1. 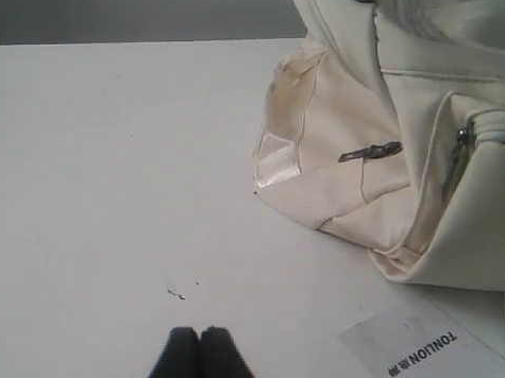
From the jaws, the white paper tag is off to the right as seen in the photo.
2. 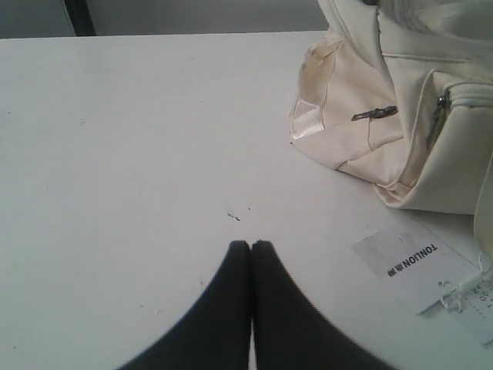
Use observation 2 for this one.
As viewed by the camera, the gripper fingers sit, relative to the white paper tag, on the left.
